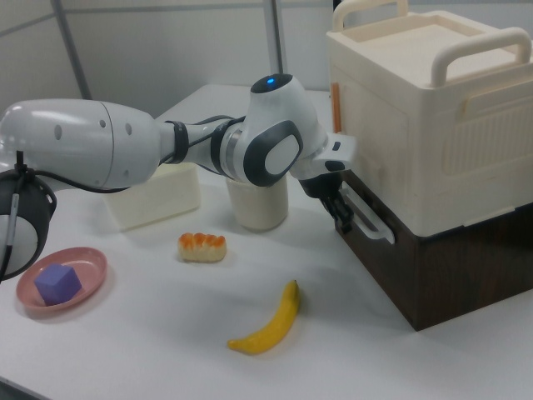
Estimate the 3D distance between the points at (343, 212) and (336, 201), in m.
0.023
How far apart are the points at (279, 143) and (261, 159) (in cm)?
3.7
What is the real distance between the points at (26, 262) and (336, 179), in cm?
53.1
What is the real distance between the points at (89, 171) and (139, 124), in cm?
8.3
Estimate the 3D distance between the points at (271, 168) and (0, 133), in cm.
36.6
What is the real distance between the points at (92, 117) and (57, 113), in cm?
3.7
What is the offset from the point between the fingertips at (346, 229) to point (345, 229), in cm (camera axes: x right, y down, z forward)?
-0.6, -0.1, -2.0
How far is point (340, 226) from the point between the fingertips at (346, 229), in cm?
2.7
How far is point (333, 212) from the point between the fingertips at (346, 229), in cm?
7.2
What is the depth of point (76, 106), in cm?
58.5
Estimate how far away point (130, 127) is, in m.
0.606
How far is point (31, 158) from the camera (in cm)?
54.8
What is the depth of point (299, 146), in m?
0.785
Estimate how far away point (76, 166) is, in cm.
57.6
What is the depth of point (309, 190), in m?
0.894
